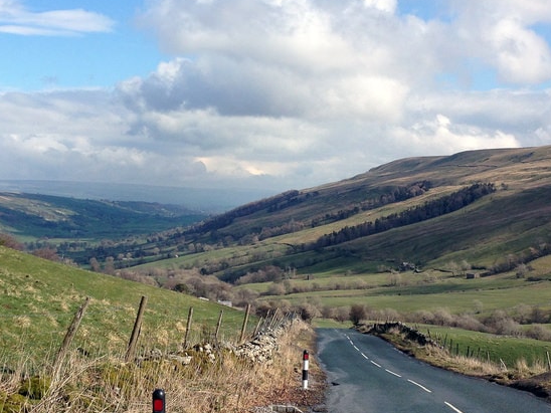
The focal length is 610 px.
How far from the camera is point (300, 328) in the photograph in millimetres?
54043

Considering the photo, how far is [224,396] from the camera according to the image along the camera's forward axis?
1274 centimetres

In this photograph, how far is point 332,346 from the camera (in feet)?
160

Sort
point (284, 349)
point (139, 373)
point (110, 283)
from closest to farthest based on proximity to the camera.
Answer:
point (139, 373) → point (284, 349) → point (110, 283)

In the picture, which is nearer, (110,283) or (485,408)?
(485,408)

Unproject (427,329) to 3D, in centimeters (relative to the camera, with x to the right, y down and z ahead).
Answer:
(1680, 1368, 6619)

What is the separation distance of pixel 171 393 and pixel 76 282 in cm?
3220

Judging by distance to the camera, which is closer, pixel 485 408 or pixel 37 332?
pixel 485 408

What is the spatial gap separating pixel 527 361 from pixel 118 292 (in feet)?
102

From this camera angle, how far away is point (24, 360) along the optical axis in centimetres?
1089

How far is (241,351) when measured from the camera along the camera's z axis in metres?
18.1

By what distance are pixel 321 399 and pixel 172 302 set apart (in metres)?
31.1

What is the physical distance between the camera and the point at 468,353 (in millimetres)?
44488

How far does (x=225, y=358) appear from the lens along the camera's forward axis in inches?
608

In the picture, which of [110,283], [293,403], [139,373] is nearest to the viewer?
[139,373]

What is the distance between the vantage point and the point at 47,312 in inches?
1111

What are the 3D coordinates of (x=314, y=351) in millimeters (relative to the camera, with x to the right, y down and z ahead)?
(2757, 10416, 42530)

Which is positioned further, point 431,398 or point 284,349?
point 284,349

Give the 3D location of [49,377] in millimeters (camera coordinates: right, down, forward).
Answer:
(-3680, 2797, 9589)

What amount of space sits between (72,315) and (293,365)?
12.3m

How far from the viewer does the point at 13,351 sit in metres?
19.3

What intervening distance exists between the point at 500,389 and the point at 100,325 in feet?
57.2

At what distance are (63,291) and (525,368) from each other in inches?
983
